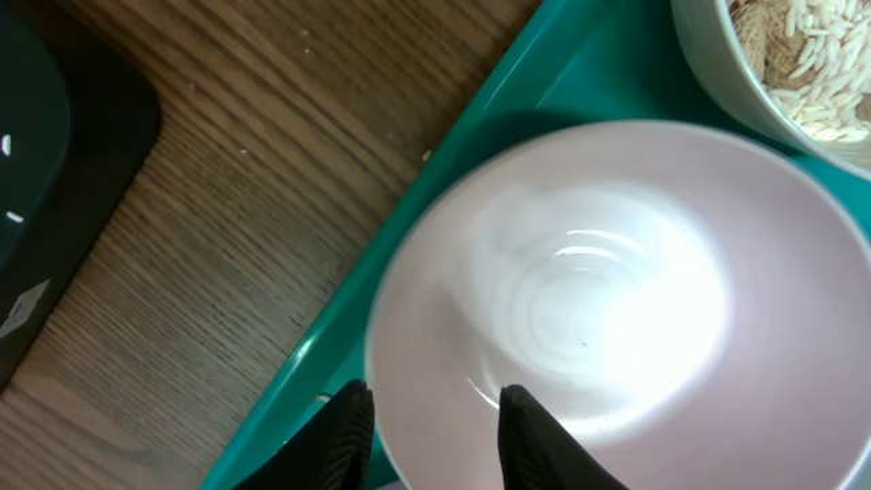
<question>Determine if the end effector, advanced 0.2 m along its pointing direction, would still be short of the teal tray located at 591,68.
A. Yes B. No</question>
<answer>B</answer>
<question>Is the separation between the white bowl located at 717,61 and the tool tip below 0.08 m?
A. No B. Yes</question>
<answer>A</answer>
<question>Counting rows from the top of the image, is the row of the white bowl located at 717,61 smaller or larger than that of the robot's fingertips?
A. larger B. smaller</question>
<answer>B</answer>
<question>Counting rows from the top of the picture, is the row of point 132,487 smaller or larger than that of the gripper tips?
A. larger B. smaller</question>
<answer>A</answer>
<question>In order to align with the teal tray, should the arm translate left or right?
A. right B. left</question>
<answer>A</answer>
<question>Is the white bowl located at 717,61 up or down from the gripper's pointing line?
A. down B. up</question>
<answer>B</answer>
